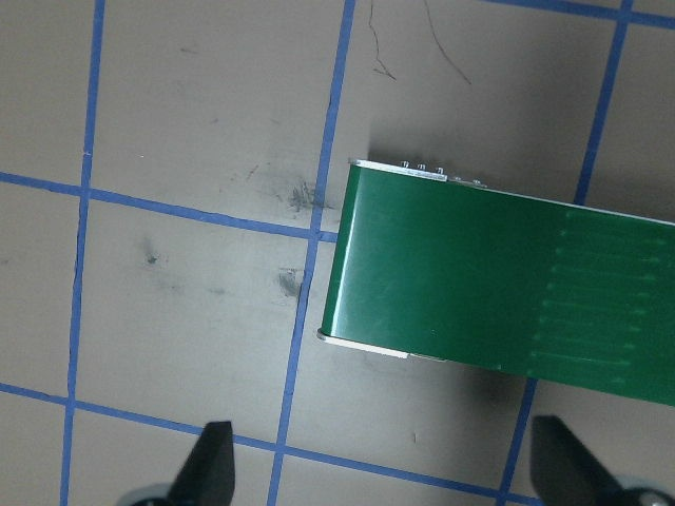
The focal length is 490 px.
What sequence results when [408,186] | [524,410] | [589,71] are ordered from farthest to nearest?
[524,410], [589,71], [408,186]

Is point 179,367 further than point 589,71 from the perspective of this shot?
Yes

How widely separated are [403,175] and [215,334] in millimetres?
264

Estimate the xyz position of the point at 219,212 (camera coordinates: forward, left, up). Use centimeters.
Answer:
(49.3, 12.5, 3.8)

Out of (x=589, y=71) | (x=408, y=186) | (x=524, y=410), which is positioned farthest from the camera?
(x=524, y=410)

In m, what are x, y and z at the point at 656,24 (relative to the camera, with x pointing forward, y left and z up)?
(0.427, -0.277, 0.199)

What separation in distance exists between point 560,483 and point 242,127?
0.425m

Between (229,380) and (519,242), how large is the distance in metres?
0.327

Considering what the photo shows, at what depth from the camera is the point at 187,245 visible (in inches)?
19.76

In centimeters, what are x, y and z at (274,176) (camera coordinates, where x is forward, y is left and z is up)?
(48.2, 6.8, 7.3)

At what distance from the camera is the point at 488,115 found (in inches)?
17.85

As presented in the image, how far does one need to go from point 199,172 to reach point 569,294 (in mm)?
360

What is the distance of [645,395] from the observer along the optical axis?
0.408 metres

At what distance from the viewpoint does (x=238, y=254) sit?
0.498 metres

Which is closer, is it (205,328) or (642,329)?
(642,329)

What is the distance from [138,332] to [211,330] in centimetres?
8.1

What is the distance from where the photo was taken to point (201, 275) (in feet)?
1.659

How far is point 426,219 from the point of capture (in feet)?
1.324

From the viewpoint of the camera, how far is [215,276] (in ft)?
1.655

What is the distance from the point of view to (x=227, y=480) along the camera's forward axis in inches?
5.39

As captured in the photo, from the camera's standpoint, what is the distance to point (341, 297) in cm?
42.1

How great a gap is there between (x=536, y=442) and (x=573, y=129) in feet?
1.254

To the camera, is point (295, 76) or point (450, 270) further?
point (295, 76)
